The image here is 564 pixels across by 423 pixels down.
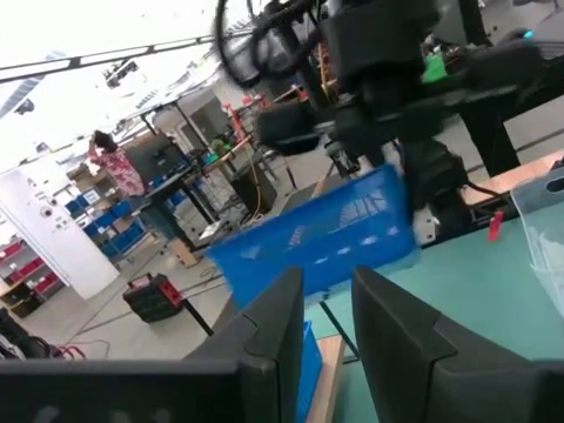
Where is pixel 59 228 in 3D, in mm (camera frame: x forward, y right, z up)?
(4771, -2759, -212)

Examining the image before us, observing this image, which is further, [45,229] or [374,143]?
[45,229]

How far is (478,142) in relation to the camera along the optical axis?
3.096 feet

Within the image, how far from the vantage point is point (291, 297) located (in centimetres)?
8.2

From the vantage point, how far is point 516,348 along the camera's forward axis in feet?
1.292

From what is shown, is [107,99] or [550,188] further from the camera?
[107,99]

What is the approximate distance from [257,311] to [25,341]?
11.983ft

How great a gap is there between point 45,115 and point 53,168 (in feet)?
2.075

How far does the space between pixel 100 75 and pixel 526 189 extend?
538.5cm

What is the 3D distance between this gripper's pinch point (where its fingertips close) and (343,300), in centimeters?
56.5

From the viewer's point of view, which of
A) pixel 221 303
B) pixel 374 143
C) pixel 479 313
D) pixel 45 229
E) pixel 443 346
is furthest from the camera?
pixel 45 229

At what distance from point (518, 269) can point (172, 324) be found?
3223 millimetres

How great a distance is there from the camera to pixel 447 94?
238 mm

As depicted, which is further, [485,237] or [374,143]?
[485,237]

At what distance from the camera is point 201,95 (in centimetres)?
508.5

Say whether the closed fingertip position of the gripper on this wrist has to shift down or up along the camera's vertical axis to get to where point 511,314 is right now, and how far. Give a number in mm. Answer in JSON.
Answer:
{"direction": "down", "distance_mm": 100}

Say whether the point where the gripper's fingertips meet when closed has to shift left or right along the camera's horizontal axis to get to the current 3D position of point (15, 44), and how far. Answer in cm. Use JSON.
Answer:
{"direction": "left", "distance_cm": 258.4}

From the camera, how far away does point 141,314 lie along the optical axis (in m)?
3.621

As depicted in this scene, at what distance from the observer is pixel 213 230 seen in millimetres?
4573

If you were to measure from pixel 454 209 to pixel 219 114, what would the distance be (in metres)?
4.821

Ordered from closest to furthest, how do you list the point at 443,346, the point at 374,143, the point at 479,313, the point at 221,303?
the point at 443,346 → the point at 374,143 → the point at 479,313 → the point at 221,303

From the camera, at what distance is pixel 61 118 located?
473.1cm

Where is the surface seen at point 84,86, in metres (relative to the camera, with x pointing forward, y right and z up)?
(4.821, -2.477, 1.567)

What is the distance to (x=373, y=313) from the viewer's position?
0.266 ft

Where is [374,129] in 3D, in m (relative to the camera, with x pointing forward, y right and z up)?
(0.250, 0.061, 0.054)

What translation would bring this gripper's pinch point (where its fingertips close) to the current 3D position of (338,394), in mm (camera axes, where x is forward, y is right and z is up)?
(374, 60, -215)
